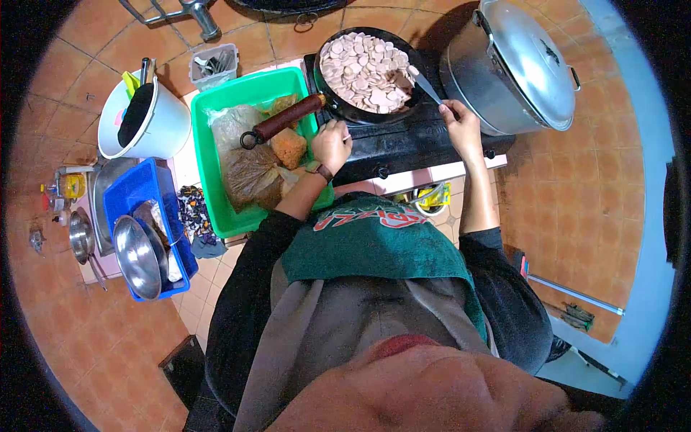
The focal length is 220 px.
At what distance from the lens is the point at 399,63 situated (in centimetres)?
43.4

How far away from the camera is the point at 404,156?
1.819 feet

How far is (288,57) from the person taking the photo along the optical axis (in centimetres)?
56.7

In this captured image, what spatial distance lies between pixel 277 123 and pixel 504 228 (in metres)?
2.215

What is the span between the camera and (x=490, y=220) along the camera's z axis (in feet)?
1.160

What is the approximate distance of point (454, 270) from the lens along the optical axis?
20.1cm

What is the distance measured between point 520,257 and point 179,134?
7.854 ft

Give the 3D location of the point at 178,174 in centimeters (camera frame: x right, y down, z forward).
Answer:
(-52.9, -12.3, 54.4)

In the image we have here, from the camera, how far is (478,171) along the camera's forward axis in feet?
1.103

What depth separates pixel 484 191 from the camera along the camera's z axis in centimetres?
34.3

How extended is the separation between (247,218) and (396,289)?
43.5cm

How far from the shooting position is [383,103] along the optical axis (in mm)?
445

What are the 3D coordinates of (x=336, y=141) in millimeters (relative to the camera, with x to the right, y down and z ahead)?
(-17, -144, 431)

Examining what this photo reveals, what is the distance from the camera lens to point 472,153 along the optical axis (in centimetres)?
33.3

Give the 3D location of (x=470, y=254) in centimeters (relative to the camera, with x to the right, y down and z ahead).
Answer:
(22.8, 7.5, 34.9)

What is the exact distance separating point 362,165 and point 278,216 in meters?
0.261

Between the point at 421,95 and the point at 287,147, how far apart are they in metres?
0.382

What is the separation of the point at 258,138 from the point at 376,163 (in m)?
0.331
